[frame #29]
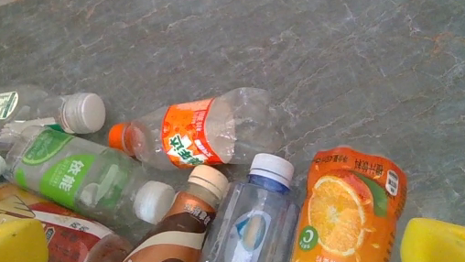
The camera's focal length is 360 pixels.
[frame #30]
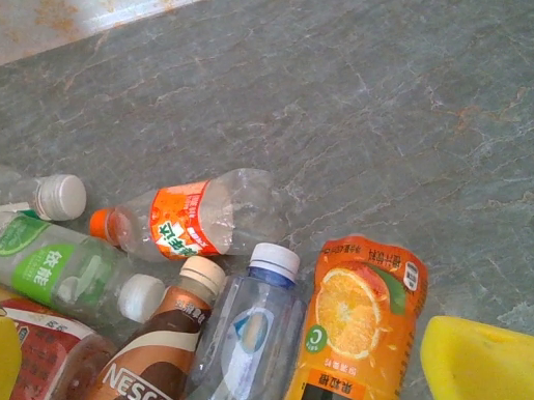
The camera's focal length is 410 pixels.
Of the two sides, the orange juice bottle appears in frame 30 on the right.
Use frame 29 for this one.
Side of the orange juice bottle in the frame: right.
